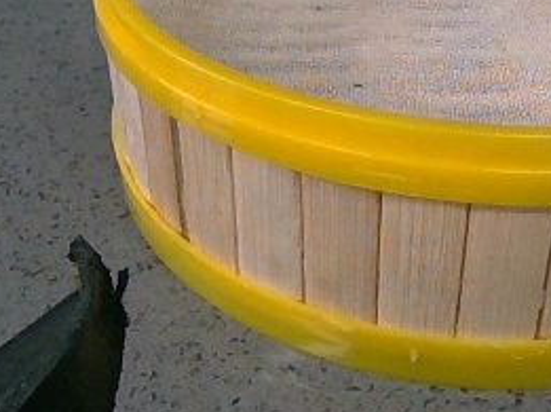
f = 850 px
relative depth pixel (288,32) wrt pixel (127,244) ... 3.9 centimetres.
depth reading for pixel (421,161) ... 16.0 centimetres.
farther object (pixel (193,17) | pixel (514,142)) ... Pixel (193,17).
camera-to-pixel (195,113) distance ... 18.4 centimetres.
